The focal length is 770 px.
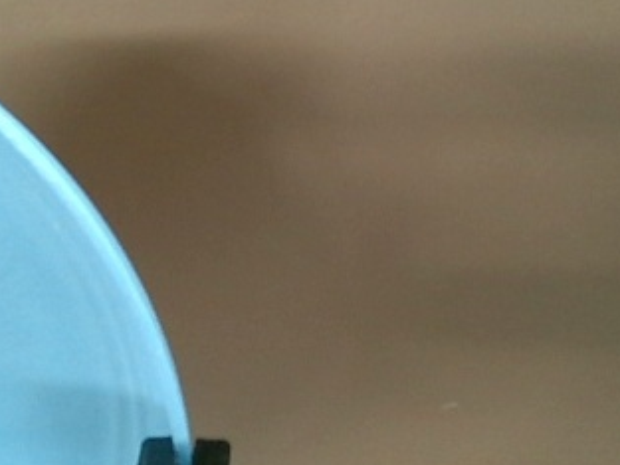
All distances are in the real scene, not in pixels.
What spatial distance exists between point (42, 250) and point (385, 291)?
0.190 m

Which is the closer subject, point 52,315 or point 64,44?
point 52,315

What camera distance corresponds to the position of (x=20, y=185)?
156 mm

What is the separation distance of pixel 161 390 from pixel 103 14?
17.8cm

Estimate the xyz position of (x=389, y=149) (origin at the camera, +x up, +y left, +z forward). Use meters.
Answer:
(0.033, -0.030, 0.305)

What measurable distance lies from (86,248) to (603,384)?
9.99 inches

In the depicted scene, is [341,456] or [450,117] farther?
[341,456]

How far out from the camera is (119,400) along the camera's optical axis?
0.563 ft

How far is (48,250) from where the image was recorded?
160mm

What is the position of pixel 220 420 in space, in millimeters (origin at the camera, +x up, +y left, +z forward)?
(-87, 42, 355)

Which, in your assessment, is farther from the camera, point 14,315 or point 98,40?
point 98,40

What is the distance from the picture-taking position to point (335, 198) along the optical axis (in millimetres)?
313

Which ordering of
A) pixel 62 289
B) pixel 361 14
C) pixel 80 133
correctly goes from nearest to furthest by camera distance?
pixel 62 289 → pixel 361 14 → pixel 80 133

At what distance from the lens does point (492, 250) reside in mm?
318

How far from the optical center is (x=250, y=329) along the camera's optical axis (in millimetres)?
336

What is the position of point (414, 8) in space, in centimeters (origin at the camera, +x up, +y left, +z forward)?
(8.3, -3.8, 28.5)

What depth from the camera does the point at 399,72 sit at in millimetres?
293

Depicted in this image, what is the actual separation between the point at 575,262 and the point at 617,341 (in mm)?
40

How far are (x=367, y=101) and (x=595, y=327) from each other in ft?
0.438

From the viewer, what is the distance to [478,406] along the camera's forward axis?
344 millimetres

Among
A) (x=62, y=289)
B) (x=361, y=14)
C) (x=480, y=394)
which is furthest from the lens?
(x=480, y=394)

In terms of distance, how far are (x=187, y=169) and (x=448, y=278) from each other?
0.382 feet

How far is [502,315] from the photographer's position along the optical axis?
328 millimetres
